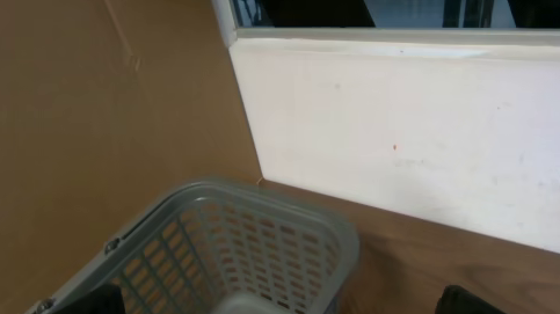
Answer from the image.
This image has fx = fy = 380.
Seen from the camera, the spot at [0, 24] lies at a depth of 45.3 centimetres.
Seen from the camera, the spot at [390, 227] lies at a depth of 78.6 centimetres.
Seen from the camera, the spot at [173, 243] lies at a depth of 55.6 centimetres.
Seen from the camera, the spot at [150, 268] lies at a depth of 52.0 centimetres.
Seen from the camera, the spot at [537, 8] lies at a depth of 53.0 centimetres.
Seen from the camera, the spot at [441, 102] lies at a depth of 62.6 centimetres.
